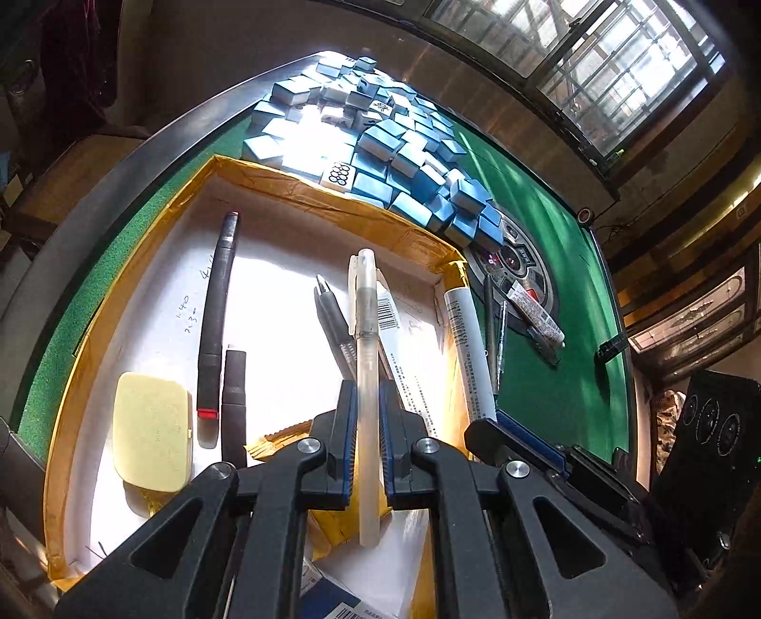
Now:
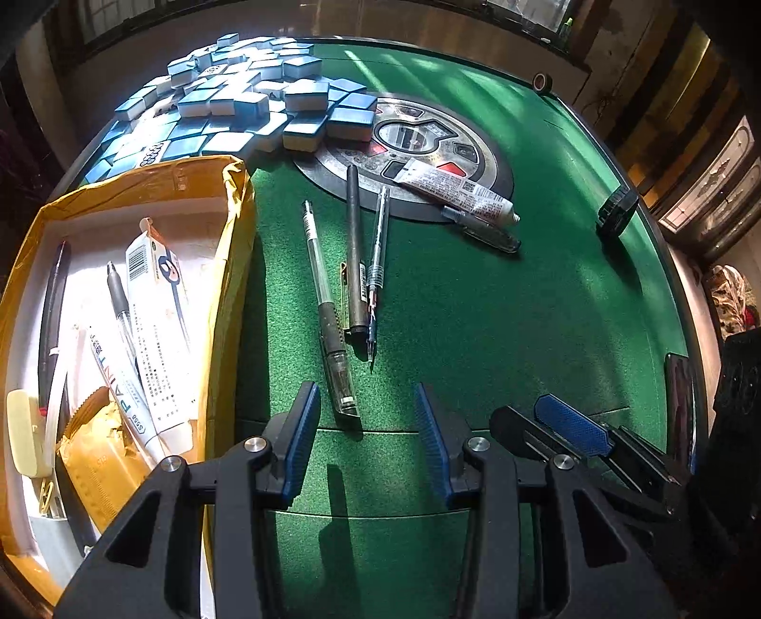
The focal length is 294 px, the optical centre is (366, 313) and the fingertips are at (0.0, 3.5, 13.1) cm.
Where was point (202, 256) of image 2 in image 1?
[409, 313]
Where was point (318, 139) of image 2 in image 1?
[471, 241]
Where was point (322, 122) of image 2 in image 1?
[475, 228]
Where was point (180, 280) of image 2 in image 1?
[401, 331]
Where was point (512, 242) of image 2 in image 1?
[556, 358]
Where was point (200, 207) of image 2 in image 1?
[403, 266]
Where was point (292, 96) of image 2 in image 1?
[463, 195]
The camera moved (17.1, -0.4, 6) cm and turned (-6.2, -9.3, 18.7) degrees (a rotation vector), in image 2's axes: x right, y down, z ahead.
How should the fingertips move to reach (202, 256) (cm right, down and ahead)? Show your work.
In image 1: (409, 313)
Lens distortion: too large to triangulate
Depth ≈ 16.6 cm
Right of the camera ≈ -10.6 cm
Down from the camera ≈ -3.7 cm
Offset = (right, down, depth) − fingertips = (-10.6, -3.7, 16.6) − (0.0, 3.5, 13.1) = (-10.6, -7.2, 3.5) cm
Between the fingers? no
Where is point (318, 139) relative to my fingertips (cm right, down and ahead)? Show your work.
In image 1: (471, 241)
Lens distortion: too large to triangulate
Depth ≈ 22.4 cm
Right of the camera ≈ -4.1 cm
Down from the camera ≈ -15.3 cm
Offset = (right, down, depth) − fingertips = (-4.1, -15.3, 22.4) − (0.0, 3.5, 13.1) = (-4.1, -18.8, 9.3) cm
Between the fingers? no
